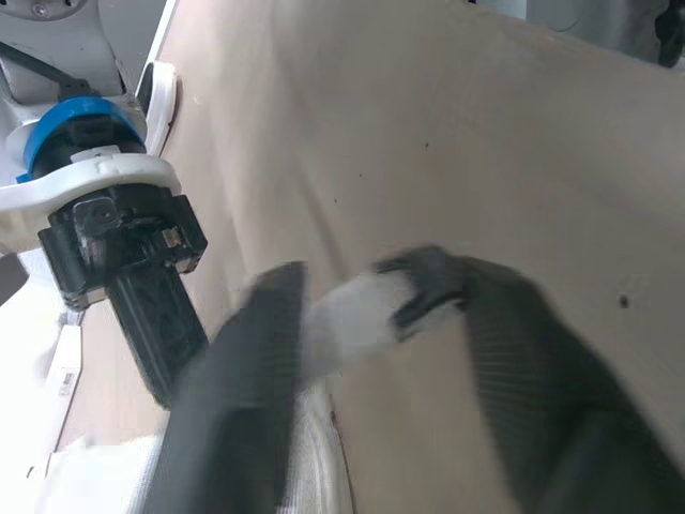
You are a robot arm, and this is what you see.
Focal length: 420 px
1. Need to know the nearer one: the point at <295, 164> or the white strap at <348, 315>.
the white strap at <348, 315>
2. In this image, which is closer: the point at <331, 480> or the point at <217, 175>?
the point at <331, 480>
3. Would the point at <444, 284> be farther from the viewpoint than the point at <260, 163>?
no
4. If I drew a straight line from the white strap at <348, 315> to the point at <217, 175>, how long would it be?
22.7 centimeters
5. Q: distance between the point at <260, 163> and the point at <618, 97>?
17.8 centimeters
6. What's the range from the camera to the point at <618, 97>?
8.6 centimeters
7. What's the depth of the point at <313, 343> in this frame?
8.6 centimeters
